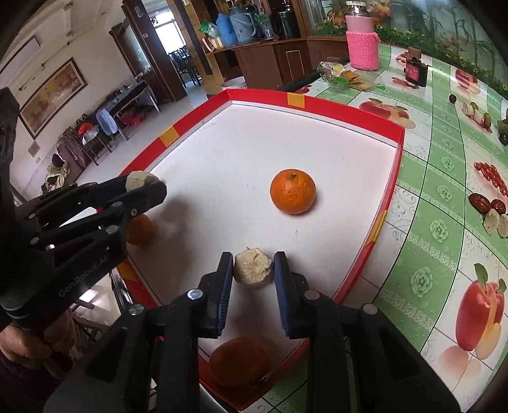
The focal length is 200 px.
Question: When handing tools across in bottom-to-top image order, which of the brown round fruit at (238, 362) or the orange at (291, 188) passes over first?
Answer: The brown round fruit

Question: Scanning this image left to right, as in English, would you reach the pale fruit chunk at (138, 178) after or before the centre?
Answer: Before

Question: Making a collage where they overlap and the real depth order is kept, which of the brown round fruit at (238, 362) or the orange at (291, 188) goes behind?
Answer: The orange

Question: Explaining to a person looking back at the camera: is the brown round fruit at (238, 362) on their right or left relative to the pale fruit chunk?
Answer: Left

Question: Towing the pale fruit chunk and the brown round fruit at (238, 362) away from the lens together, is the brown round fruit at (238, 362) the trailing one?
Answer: Yes

